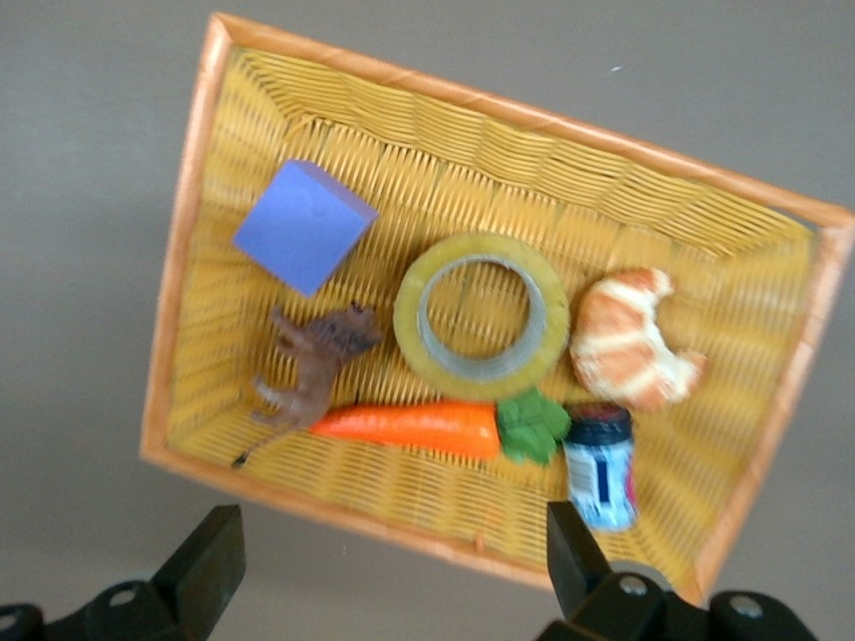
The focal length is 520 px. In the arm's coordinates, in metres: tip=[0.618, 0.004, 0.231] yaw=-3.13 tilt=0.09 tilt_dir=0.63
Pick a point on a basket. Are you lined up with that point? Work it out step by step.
Basket: pixel (449, 159)
Going straight down, the gripper lands at: (431, 367)
Gap right in the image ~ 0.012 m
Gap up in the image ~ 0.137 m
Image right, in the arm's axes = (cos(yaw), sin(yaw)) = (cos(-3.13), sin(-3.13)) = (-1.000, -0.012)
Image up, in the arm's axes = (-sin(yaw), cos(yaw)) = (0.012, -1.000)
Move = gap right * image right + gap up * image up = 0.012 * (-1.000, -0.012) + 0.137 * (0.012, -1.000) = (-0.010, -0.137) m
Goal = tip + move = (0.618, 0.004) + (-0.010, -0.137) = (0.608, -0.133) m
Length of the move = sqrt((-0.010)**2 + (-0.137)**2) = 0.137 m
Lined up (within 0.02 m)? 0.137 >= 0.02, so no
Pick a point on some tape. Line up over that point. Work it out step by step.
Tape: pixel (497, 377)
Going straight down, the gripper lands at: (431, 367)
Gap right in the image ~ 0.044 m
Gap up in the image ~ -0.008 m
Image right, in the arm's axes = (cos(yaw), sin(yaw)) = (cos(-3.13), sin(-3.13)) = (-1.000, -0.012)
Image up, in the arm's axes = (-sin(yaw), cos(yaw)) = (0.012, -1.000)
Move = gap right * image right + gap up * image up = 0.044 * (-1.000, -0.012) + (-0.008) * (0.012, -1.000) = (-0.044, 0.007) m
Goal = tip + move = (0.618, 0.004) + (-0.044, 0.007) = (0.574, 0.011) m
Length of the move = sqrt((-0.044)**2 + 0.007**2) = 0.045 m
Lined up to begin with (within 0.02 m)? 0.045 >= 0.02, so no
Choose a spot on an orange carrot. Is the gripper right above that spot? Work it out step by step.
Orange carrot: pixel (461, 428)
Going straight down, the gripper lands at: (431, 367)
Gap right in the image ~ 0.019 m
Gap up in the image ~ -0.046 m
Image right, in the arm's axes = (cos(yaw), sin(yaw)) = (cos(-3.13), sin(-3.13)) = (-1.000, -0.012)
Image up, in the arm's axes = (-sin(yaw), cos(yaw)) = (0.012, -1.000)
Move = gap right * image right + gap up * image up = 0.019 * (-1.000, -0.012) + (-0.046) * (0.012, -1.000) = (-0.020, 0.046) m
Goal = tip + move = (0.618, 0.004) + (-0.020, 0.046) = (0.598, 0.050) m
Length of the move = sqrt((-0.020)**2 + 0.046**2) = 0.050 m
Lined up (within 0.02 m)? 0.050 >= 0.02, so no
